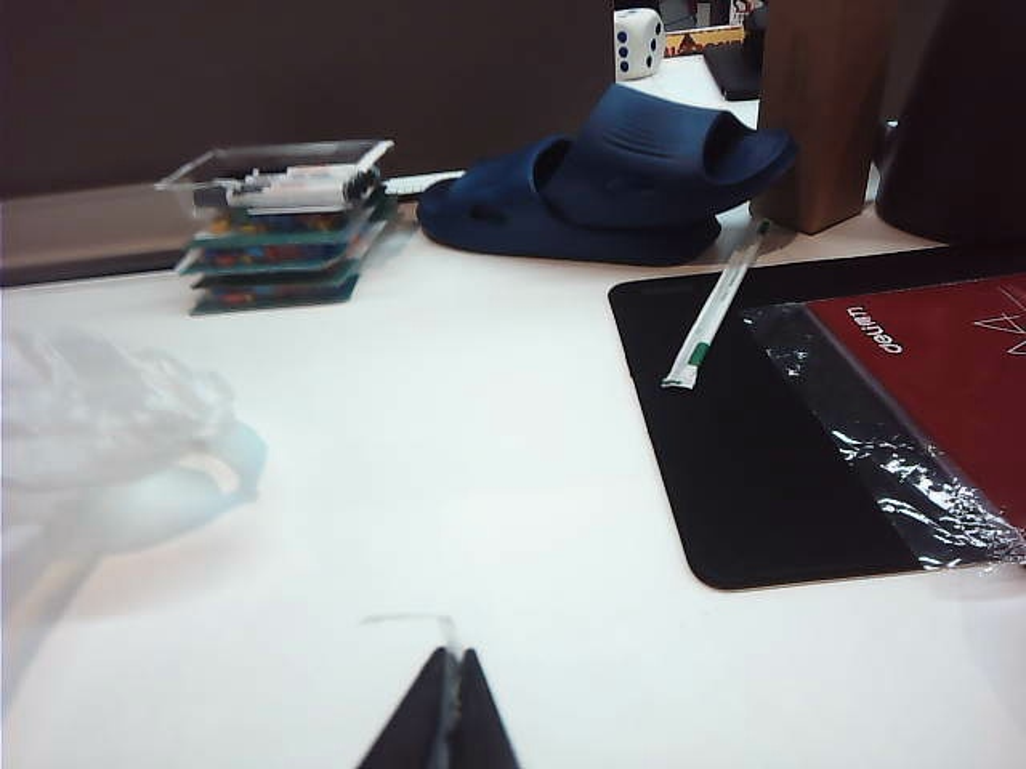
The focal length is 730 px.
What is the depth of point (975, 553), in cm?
30.6
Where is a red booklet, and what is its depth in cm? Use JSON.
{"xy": [946, 361], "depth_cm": 41.2}
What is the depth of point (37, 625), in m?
0.329
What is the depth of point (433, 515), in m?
0.363
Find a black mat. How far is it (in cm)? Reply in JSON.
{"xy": [754, 465], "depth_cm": 36.4}
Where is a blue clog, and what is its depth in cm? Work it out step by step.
Location: (618, 183)
Endpoints: (600, 261), (612, 83)
Apparent size = √((612 − 600)² + (261 − 83)²) = 178 px
True size ≈ 13.2 cm
Distance from the camera = focal length × true size / apparent size = 730 × 13.2 / 178 = 54.1 cm
